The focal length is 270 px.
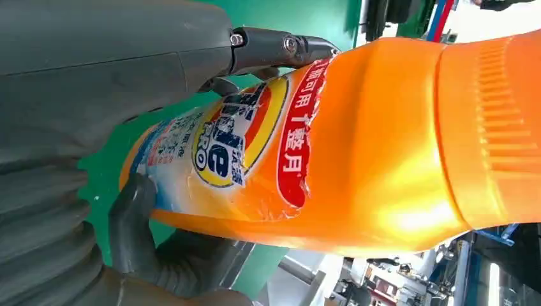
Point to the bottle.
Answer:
(382, 146)

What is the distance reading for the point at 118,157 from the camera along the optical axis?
26.3cm

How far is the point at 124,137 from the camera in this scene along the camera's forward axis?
264mm
